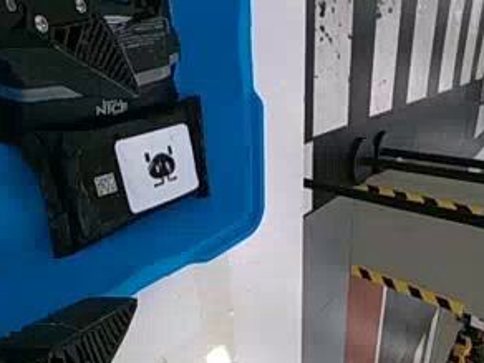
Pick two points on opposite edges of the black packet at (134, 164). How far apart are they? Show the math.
Physical size ≈ 13.1 cm
Edge pixels: (43, 195), (202, 142)
Size in pixels = sqrt((202 - 43)^2 + (195 - 142)^2) = 168 px
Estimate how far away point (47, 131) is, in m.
0.225
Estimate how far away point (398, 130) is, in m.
3.018
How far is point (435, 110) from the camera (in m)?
3.740
